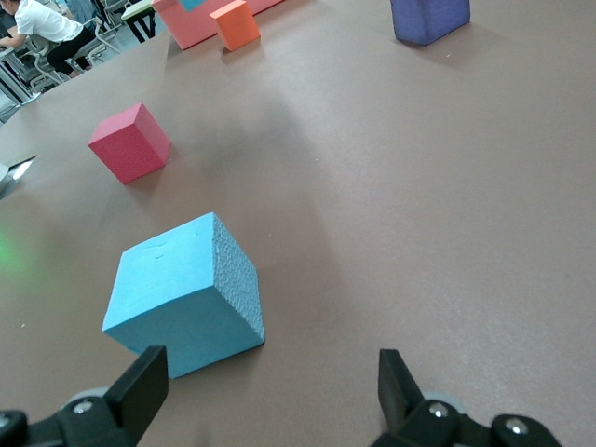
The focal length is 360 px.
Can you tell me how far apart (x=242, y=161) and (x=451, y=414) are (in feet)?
0.991

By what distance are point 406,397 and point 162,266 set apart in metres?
0.135

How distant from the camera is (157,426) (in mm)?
195

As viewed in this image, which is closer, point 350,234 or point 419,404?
point 419,404

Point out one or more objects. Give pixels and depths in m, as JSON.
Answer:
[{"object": "block", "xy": [182, 294], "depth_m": 0.170}]

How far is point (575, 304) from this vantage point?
0.533 feet

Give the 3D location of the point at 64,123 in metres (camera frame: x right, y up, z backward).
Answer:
(-0.480, 0.207, -0.728)

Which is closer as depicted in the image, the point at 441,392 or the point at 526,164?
the point at 441,392

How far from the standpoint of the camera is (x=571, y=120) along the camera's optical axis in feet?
0.789

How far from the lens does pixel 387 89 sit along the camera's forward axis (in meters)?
0.356

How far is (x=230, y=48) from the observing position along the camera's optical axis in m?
0.645

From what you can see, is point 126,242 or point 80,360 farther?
point 126,242

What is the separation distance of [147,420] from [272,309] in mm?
101

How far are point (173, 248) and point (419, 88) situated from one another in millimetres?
270

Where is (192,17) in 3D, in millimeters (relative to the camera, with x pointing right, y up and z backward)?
(-229, 441, -759)

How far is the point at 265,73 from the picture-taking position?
0.507 metres

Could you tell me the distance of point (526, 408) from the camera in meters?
0.143

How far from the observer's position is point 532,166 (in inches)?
8.89
